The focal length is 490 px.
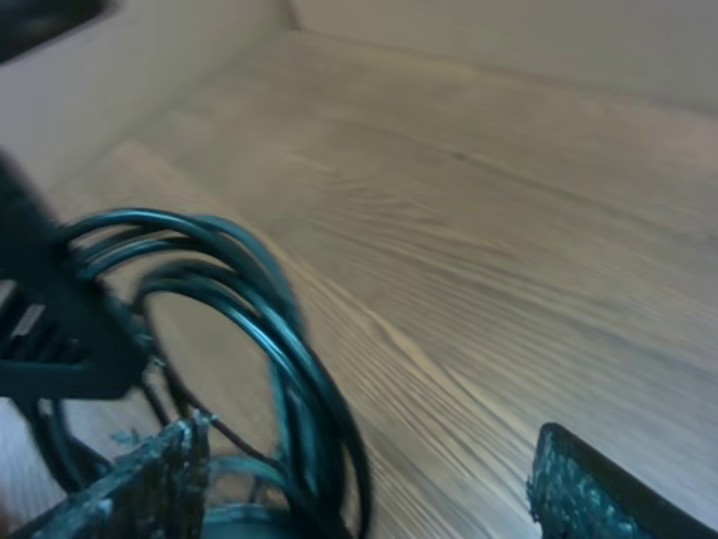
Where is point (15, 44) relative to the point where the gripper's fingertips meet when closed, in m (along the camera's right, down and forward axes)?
(-0.095, -0.095, 0.037)

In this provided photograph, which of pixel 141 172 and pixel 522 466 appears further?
pixel 141 172

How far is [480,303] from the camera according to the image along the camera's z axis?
411mm

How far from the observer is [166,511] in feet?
0.241

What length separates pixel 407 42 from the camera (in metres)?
0.742

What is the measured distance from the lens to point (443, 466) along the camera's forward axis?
33.6 centimetres

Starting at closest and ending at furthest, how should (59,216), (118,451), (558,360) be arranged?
1. (558,360)
2. (118,451)
3. (59,216)

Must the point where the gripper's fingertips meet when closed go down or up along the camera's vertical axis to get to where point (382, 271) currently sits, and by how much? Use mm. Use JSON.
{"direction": "up", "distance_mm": 32}

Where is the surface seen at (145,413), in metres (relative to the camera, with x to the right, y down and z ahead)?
(-0.195, 0.133, 0.453)

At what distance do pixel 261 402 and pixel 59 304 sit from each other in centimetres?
31.5

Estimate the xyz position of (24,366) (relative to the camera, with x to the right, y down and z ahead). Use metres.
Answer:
(-0.084, 0.024, 0.126)

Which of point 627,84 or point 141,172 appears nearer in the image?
point 627,84

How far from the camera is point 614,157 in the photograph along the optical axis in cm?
46.6

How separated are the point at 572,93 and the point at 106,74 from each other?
738 millimetres

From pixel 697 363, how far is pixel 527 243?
164mm

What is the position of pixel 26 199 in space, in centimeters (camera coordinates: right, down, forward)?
(-9.4, -2.0, 14.0)

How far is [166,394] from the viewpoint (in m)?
0.451

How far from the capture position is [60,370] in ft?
0.423

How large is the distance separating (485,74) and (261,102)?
0.366 metres

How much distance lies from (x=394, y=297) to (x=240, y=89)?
23.38 inches

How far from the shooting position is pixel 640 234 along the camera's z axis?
0.400 m

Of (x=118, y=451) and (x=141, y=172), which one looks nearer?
(x=118, y=451)

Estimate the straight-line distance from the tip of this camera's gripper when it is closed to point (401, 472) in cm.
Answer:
27.2

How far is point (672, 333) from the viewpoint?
0.339 m

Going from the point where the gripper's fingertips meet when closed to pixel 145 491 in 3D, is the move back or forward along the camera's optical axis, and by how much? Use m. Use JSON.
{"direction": "back", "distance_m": 0.026}

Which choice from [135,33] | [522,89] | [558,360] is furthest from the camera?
[135,33]

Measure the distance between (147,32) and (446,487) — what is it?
86.2cm
